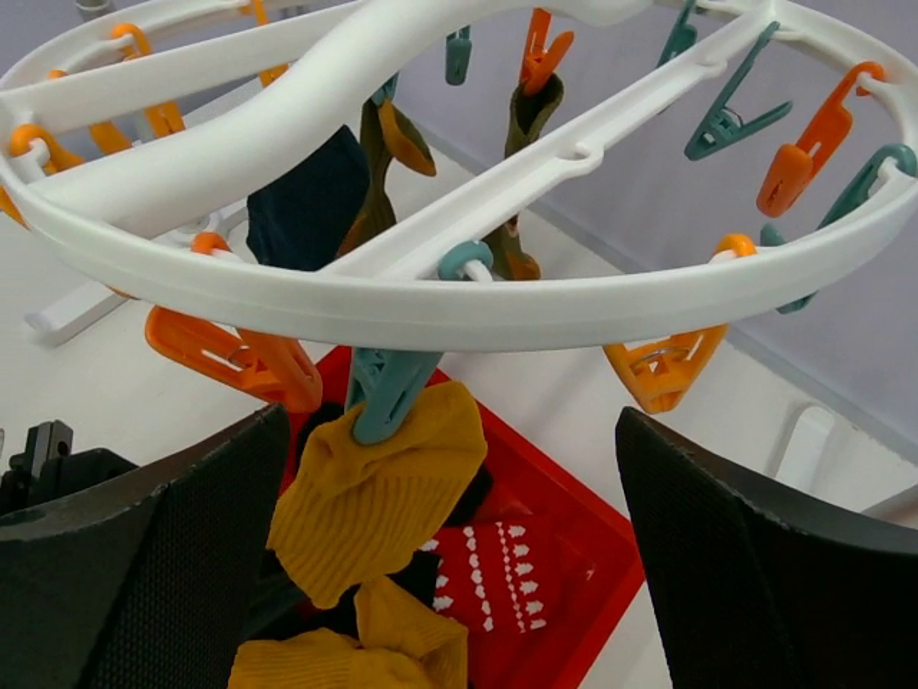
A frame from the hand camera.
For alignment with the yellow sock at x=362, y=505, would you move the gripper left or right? left
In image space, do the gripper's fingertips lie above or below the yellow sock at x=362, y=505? above
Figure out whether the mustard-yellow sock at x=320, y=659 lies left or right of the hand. left
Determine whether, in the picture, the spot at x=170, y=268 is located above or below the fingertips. above
